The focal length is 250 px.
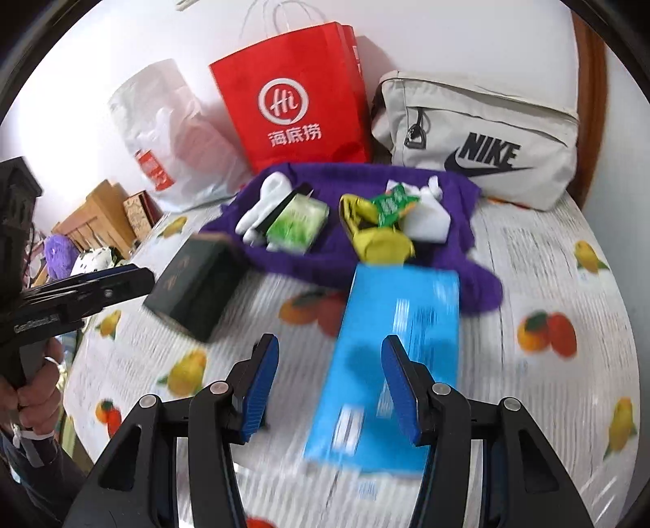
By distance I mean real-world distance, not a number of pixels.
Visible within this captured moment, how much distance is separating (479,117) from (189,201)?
1.753 feet

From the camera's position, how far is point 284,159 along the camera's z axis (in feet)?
1.367

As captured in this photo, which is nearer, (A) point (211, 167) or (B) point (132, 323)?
(B) point (132, 323)

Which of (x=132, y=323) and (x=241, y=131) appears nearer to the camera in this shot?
(x=132, y=323)

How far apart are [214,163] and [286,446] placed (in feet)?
1.525

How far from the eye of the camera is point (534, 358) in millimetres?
168

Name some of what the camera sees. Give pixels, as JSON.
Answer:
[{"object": "white wristband", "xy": [31, 435]}]

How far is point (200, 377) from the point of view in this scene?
0.230 metres

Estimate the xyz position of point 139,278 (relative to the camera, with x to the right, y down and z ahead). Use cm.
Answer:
(-12.7, 0.1, 13.1)

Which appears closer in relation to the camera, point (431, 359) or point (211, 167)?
point (431, 359)

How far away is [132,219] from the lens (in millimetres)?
728

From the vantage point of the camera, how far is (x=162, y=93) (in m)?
0.264

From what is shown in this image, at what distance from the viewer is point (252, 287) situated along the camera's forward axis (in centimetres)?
29.6

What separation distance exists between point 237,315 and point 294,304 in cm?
7.2

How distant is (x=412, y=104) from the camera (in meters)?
0.283

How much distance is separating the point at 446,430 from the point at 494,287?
0.199 metres

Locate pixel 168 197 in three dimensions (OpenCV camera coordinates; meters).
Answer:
(-0.346, -0.169, 0.433)

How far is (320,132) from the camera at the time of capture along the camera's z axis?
36.1 centimetres
